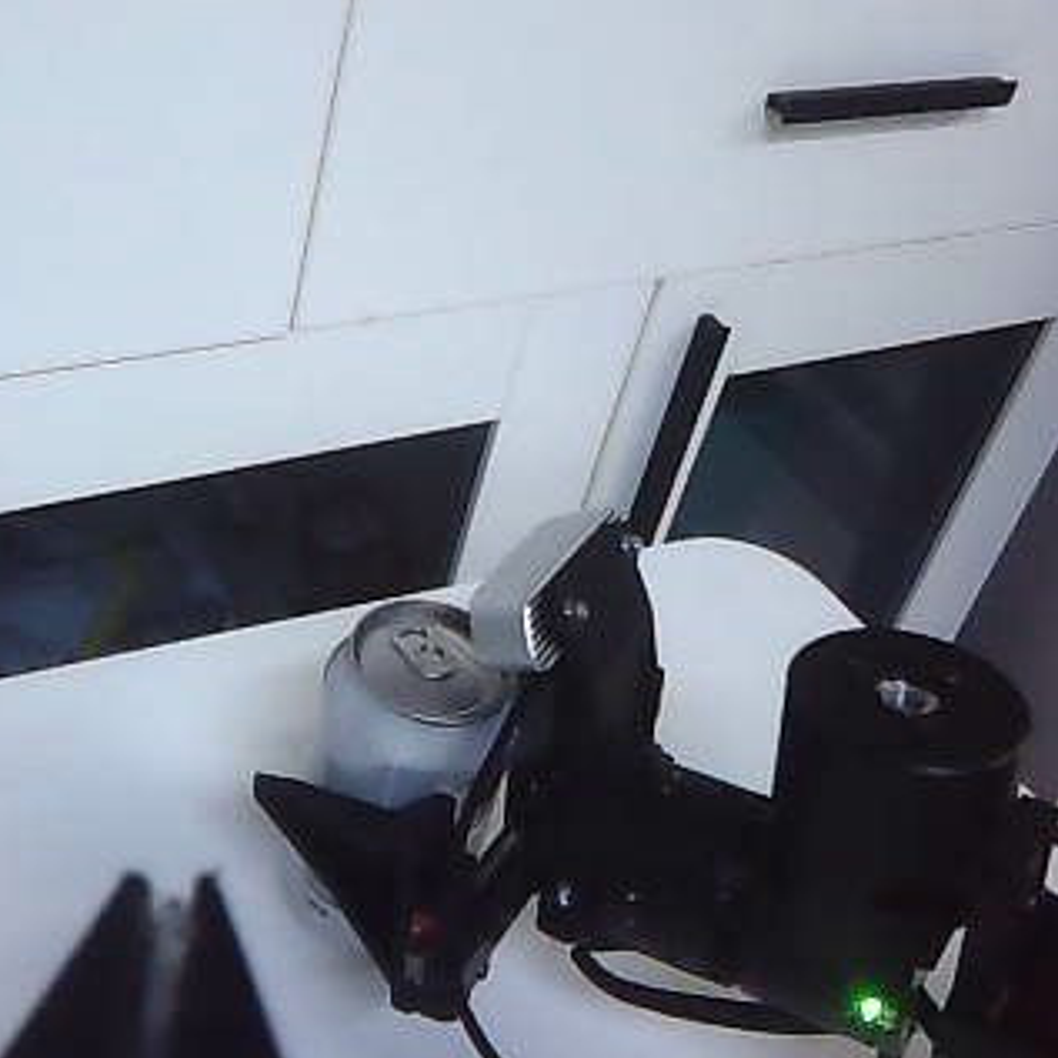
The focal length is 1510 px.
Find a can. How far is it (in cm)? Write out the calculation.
Location: (415, 702)
Endpoints: (418, 602), (418, 796)
Span in pixels = 796 - 602 = 194 px
Actual span ~ 6.2 cm
Distance = focal length * actual span / span in pixels = 1510 * 6.2 / 194 = 48.3 cm
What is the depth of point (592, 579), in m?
0.46
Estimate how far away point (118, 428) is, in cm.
62.4
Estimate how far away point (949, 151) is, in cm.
77.3
